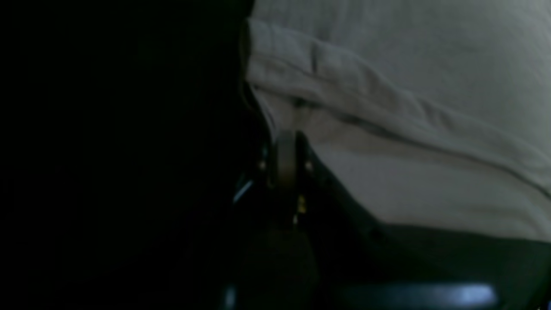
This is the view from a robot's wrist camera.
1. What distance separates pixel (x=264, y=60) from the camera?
12.1 centimetres
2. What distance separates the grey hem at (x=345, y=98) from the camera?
13.7 centimetres
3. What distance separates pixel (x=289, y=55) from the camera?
12.6 centimetres
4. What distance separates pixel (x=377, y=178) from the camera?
15.1 centimetres
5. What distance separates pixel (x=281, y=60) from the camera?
12.4 centimetres
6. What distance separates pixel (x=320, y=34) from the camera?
14.0 centimetres
